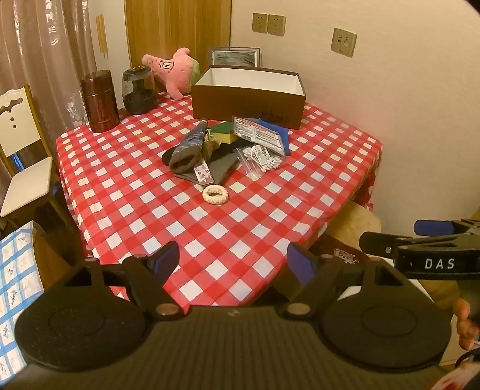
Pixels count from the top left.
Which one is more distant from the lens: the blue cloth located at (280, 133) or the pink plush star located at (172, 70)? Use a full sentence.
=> As for the blue cloth located at (280, 133) and the pink plush star located at (172, 70), the farther away is the pink plush star.
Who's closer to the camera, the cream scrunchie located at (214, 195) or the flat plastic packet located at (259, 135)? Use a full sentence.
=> Weighing the cream scrunchie located at (214, 195) against the flat plastic packet located at (259, 135) for camera distance, the nearer is the cream scrunchie.
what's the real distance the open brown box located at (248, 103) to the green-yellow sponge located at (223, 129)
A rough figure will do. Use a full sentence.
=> The vector from the open brown box located at (248, 103) to the green-yellow sponge located at (223, 129) has a length of 17 centimetres.
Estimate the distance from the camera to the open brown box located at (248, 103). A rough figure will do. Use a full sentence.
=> The open brown box located at (248, 103) lies at roughly 62 centimetres from the camera.
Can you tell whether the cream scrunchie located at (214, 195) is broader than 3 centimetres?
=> Yes
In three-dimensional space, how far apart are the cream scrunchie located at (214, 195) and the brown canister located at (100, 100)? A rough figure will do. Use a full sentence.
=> As the crow flies, the cream scrunchie located at (214, 195) to the brown canister located at (100, 100) is 48 centimetres.
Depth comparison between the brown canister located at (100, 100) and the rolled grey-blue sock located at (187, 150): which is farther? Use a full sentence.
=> Between the brown canister located at (100, 100) and the rolled grey-blue sock located at (187, 150), the one lying at greater depth is the brown canister.
